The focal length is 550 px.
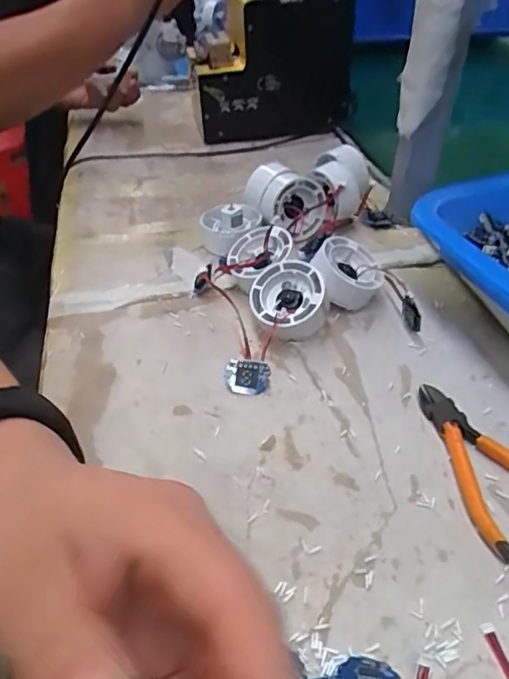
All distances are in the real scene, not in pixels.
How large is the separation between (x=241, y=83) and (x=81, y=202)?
254mm

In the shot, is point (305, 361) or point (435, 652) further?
point (305, 361)

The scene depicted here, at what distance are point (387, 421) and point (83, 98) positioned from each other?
617 mm

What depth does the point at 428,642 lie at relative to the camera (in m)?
0.24

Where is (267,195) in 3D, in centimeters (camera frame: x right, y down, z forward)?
(1.2, -12.9, 50.7)

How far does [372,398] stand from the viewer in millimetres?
360

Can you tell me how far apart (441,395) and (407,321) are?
7.8 centimetres

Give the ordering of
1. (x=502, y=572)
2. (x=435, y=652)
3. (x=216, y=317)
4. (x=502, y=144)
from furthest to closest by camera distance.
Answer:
(x=502, y=144), (x=216, y=317), (x=502, y=572), (x=435, y=652)

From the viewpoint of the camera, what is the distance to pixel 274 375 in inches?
14.84

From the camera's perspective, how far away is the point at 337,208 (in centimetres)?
51.5

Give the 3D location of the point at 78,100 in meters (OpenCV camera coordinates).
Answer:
(-0.233, -0.314, 0.750)

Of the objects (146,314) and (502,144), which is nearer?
(146,314)

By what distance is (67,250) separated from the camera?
0.50m

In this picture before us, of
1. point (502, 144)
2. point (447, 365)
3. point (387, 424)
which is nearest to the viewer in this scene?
point (387, 424)

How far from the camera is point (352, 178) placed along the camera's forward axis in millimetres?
517

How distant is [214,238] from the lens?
1.647 feet

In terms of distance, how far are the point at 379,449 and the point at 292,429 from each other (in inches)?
2.10

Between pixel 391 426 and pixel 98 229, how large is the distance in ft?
1.15

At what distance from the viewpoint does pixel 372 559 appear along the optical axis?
0.888ft

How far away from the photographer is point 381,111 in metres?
1.01

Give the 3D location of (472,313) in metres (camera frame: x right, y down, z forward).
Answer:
(0.165, -0.019, 0.425)

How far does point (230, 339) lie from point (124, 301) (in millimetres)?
102

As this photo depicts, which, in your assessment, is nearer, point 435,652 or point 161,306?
point 435,652
